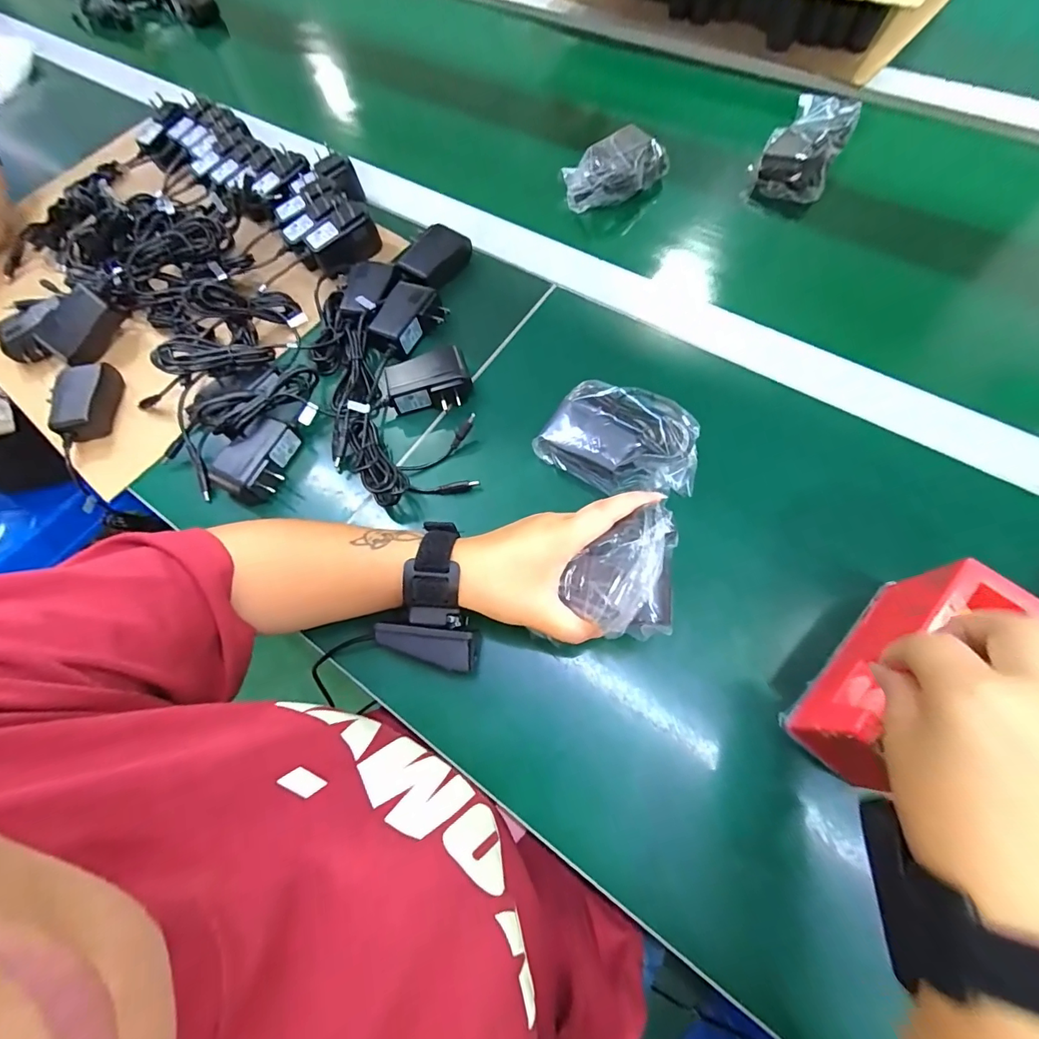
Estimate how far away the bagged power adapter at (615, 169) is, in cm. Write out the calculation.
Edge pixels: (565, 200), (664, 148)
True size ≈ 12.5 cm
Size in pixels = √((664 - 565)² + (200 - 148)²) = 112 px
Focal length ≈ 470 px
Distance = focal length × true size / size in pixels = 470 × 12.5 / 112 = 52.5 cm
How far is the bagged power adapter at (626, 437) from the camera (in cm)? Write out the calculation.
Edge pixels: (534, 438), (699, 437)
True size ≈ 13.0 cm
Size in pixels = √((699 - 534)² + (438 - 437)²) = 165 px
Distance = focal length × true size / size in pixels = 470 × 13.0 / 165 = 37.0 cm
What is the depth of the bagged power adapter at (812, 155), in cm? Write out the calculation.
Edge pixels: (830, 96), (777, 202)
True size ≈ 12.8 cm
Size in pixels = √((830 - 777)² + (202 - 96)²) = 119 px
Distance = focal length × true size / size in pixels = 470 × 12.8 / 119 = 50.6 cm
